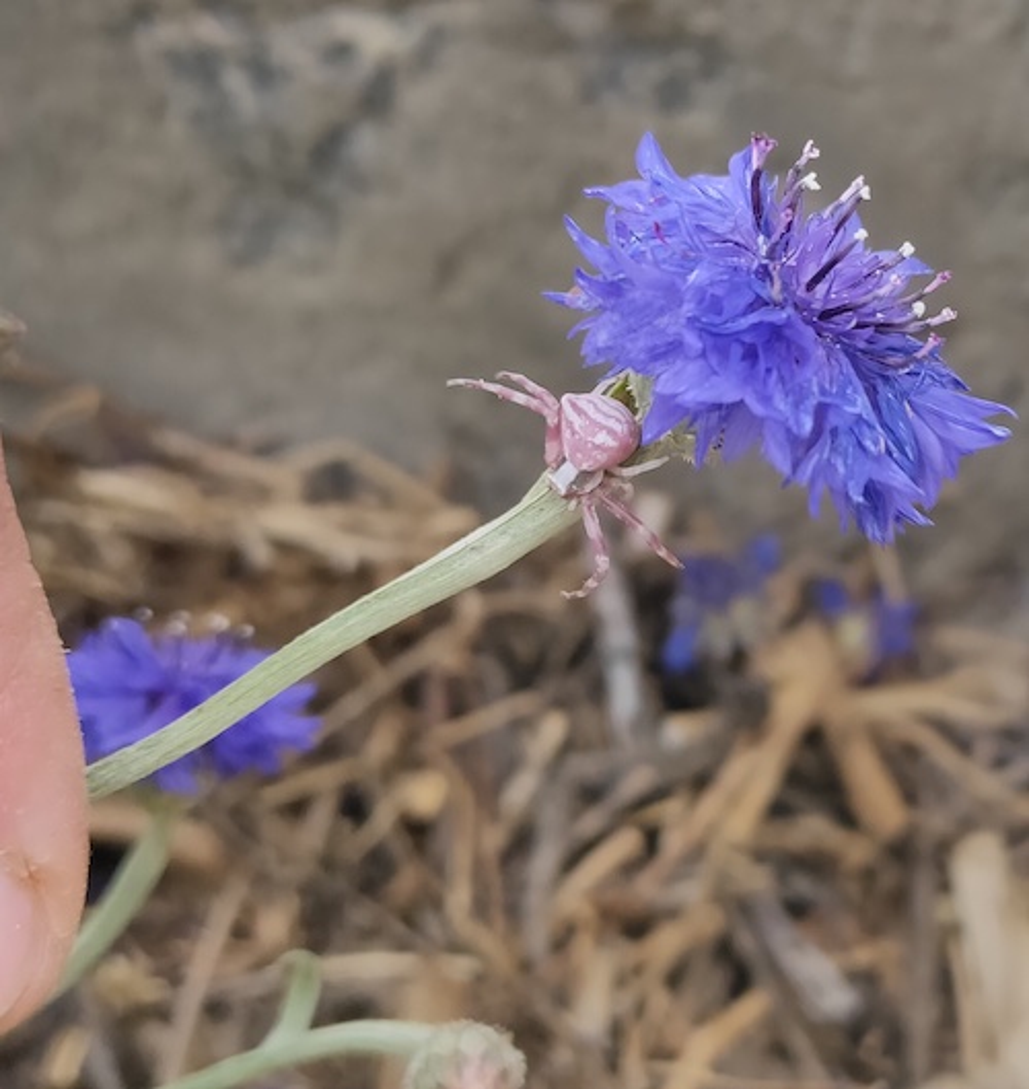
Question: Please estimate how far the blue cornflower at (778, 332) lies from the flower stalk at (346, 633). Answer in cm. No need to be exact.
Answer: 4

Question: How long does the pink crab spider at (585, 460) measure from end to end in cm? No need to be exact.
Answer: 2

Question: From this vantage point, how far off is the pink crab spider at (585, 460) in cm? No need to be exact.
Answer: 17

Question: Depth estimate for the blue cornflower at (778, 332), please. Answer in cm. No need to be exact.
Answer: 17

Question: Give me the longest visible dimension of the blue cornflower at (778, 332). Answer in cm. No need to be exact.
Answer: 3

